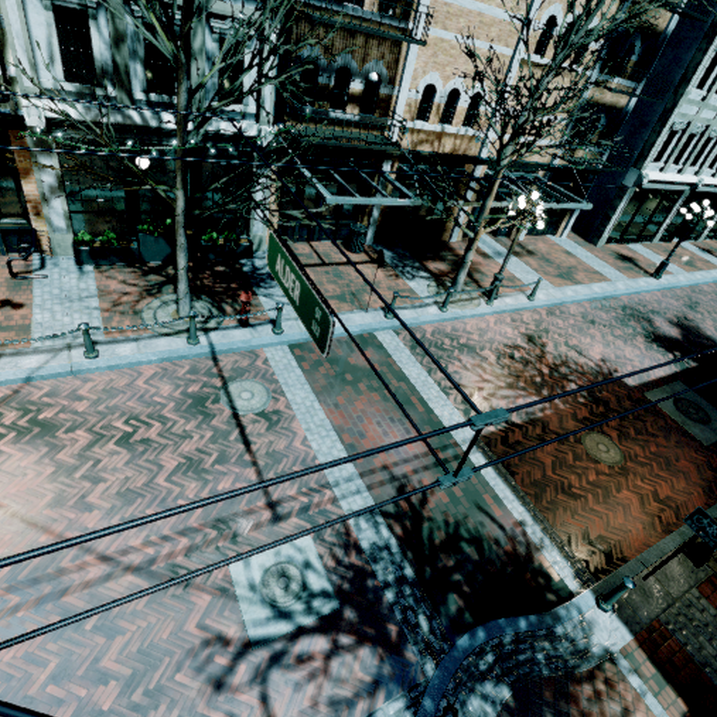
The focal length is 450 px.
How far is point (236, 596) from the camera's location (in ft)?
22.5

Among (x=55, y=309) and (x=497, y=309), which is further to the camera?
(x=497, y=309)

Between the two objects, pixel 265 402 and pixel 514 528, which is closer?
pixel 514 528

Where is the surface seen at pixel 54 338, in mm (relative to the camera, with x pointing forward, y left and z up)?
(9905, 6391, 427)

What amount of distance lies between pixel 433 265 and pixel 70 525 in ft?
42.9

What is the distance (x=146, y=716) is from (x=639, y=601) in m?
7.78

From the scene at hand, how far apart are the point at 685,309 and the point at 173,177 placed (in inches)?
785

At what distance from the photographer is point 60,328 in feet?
33.3

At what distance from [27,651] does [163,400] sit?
14.5 feet

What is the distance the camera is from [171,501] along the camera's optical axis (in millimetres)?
7795

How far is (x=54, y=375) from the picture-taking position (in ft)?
30.3

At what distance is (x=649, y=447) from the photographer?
36.7 feet

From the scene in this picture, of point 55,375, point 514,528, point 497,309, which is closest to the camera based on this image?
point 514,528

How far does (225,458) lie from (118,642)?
313 cm

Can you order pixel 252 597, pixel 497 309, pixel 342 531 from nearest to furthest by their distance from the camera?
pixel 252 597, pixel 342 531, pixel 497 309

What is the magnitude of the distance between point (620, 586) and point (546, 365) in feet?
22.8

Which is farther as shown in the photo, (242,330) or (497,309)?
(497,309)

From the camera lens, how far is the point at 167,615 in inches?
257

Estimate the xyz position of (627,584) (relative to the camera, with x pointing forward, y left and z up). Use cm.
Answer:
(706, -429, -360)

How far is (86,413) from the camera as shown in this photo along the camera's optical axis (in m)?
8.81

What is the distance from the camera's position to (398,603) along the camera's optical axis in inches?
283

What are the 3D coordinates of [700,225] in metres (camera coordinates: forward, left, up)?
(25.33, -20.09, 7.79)

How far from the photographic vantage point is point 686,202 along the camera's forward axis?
2298cm
